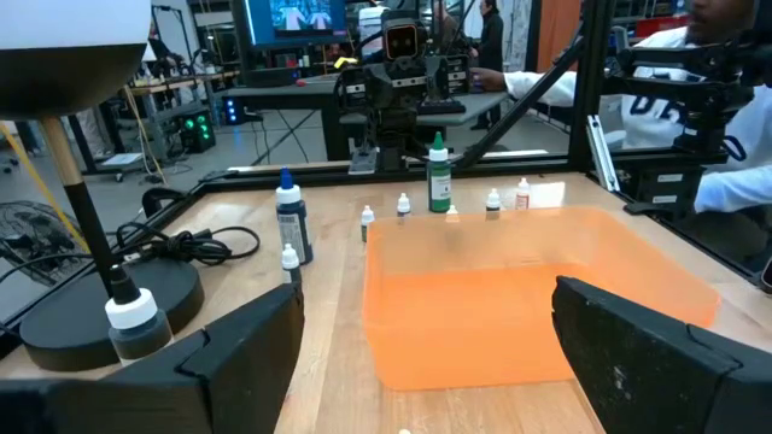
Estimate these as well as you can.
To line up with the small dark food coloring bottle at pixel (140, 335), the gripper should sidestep left.
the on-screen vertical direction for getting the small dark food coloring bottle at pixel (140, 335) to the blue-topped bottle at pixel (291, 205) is up
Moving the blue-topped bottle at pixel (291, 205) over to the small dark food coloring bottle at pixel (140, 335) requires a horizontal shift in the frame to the left.
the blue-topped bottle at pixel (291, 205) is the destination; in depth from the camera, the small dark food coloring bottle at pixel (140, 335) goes farther
